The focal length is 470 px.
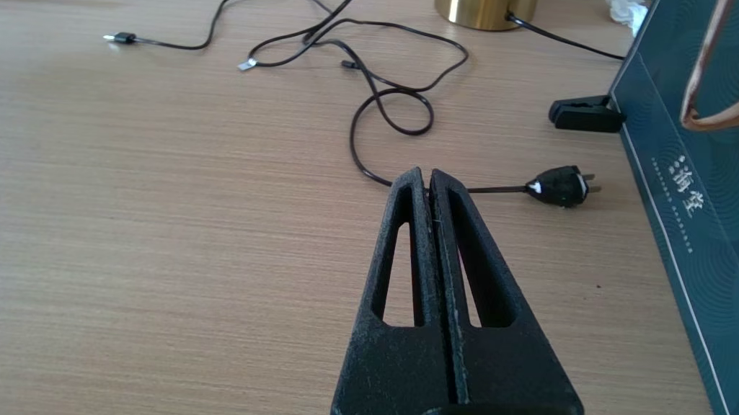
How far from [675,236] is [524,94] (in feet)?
0.63

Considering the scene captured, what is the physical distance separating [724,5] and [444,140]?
215 millimetres

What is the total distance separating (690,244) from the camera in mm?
290

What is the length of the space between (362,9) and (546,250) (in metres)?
0.37

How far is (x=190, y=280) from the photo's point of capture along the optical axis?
12.27 inches

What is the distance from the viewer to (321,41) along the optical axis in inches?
19.43

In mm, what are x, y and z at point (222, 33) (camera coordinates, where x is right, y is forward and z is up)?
(-158, 503, 188)

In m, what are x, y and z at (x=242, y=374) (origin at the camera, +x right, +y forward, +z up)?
(-0.073, 0.271, -0.096)

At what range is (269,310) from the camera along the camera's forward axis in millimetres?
297

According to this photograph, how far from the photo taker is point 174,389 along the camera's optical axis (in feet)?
0.87

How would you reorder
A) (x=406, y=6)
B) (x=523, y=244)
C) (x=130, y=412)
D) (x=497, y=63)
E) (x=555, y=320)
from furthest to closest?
1. (x=406, y=6)
2. (x=497, y=63)
3. (x=523, y=244)
4. (x=555, y=320)
5. (x=130, y=412)

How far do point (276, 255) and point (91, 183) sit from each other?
0.542 ft

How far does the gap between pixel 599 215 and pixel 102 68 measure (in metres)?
0.47

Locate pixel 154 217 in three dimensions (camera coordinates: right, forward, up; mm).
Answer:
(-157, 345, -8)

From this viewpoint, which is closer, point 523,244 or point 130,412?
point 130,412

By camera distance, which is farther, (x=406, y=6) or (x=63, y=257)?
(x=406, y=6)

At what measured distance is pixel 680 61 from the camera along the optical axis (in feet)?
1.02

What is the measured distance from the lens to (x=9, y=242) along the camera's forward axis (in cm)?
33.2

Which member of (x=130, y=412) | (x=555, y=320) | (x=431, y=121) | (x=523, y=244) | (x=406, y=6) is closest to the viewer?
(x=130, y=412)

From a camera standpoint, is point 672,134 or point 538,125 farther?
point 538,125

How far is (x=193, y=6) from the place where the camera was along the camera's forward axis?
539 millimetres

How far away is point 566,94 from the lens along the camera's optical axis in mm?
438

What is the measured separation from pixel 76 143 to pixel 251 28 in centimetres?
21.7
